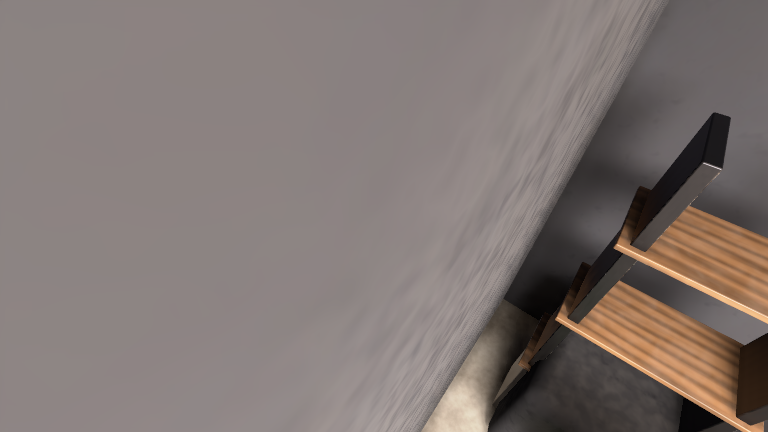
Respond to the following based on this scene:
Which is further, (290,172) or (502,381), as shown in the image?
(502,381)

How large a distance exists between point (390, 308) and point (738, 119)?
1.56m

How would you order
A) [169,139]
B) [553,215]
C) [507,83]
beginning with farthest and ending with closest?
1. [553,215]
2. [507,83]
3. [169,139]

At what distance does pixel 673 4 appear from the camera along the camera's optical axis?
3.717 feet

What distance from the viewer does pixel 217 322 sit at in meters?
0.08

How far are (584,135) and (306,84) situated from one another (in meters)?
1.03

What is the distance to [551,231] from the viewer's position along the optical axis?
1885 mm

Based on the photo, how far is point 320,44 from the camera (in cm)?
6.9

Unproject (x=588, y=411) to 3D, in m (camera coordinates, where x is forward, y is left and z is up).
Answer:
(1.308, -0.733, -0.701)

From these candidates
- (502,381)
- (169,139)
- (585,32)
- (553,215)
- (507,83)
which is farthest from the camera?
(502,381)

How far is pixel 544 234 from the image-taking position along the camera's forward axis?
75.70 inches

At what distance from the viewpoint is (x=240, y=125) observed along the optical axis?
0.207 feet

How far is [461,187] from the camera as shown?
0.20m

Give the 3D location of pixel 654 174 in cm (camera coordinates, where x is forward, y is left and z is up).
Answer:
(143.6, -106.5, 16.3)

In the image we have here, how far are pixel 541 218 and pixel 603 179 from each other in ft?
1.80

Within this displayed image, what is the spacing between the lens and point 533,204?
2.193 ft

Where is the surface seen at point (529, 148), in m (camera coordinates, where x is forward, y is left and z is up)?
(0.325, -0.130, 0.060)

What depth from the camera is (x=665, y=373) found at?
3.750 ft

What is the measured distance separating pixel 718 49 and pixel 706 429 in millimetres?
1193

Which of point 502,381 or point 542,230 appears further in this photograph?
point 502,381

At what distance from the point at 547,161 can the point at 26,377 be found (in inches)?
21.20

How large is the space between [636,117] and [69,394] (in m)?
1.69

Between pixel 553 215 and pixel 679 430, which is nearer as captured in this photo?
pixel 679 430
